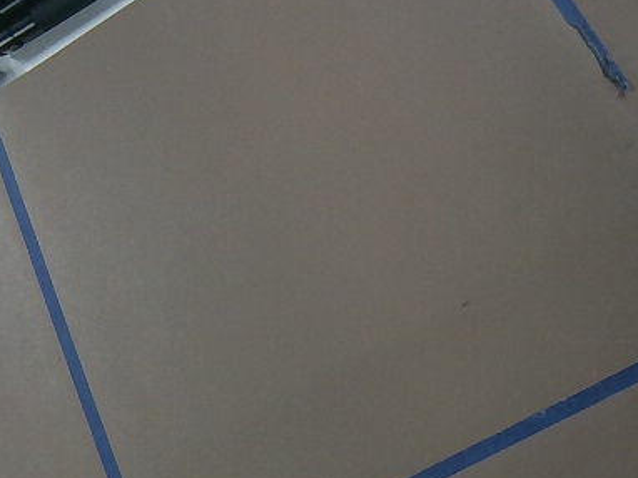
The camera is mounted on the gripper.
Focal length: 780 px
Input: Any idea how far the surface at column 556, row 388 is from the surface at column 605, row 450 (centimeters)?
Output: 4.2 cm
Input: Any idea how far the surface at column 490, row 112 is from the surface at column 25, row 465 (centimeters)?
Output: 39.7 cm
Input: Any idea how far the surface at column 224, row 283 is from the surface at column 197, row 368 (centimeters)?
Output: 5.9 cm
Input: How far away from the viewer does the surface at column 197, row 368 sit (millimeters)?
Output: 519 mm
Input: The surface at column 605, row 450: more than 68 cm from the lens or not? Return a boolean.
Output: false
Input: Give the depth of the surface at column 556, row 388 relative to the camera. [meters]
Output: 0.442 m
